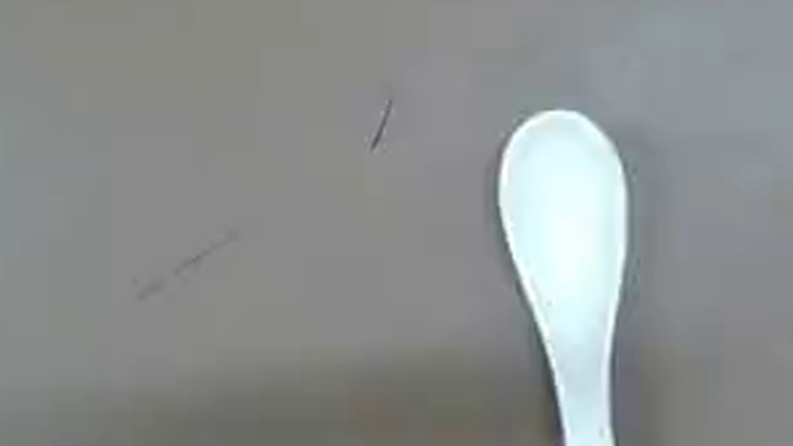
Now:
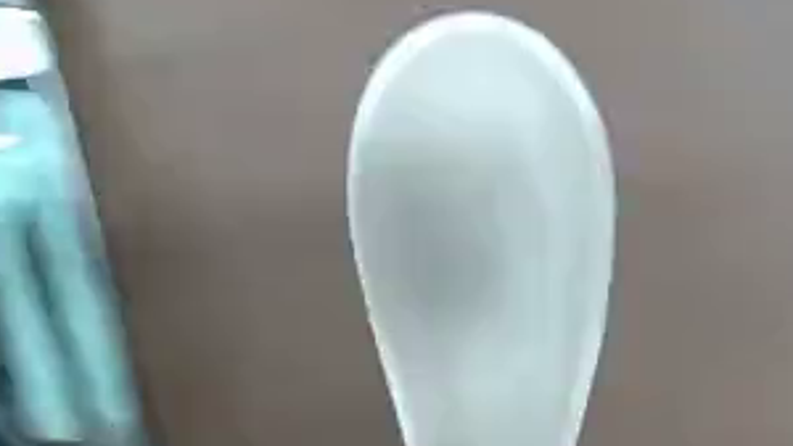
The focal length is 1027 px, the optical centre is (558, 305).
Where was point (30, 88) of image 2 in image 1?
out of view
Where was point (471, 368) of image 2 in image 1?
moved
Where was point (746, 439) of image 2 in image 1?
out of view
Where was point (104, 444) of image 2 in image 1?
out of view
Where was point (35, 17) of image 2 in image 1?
out of view
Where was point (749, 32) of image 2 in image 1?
out of view
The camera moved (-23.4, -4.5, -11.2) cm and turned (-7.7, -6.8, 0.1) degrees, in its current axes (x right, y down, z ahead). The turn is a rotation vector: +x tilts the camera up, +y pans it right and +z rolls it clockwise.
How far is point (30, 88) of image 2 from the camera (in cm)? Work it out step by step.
In image 1: out of view, so can't triangulate
Depth by eye ≈ 46.5 cm
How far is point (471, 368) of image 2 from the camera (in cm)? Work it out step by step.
In image 1: it moved, so can't triangulate
Depth by eye ≈ 14.0 cm
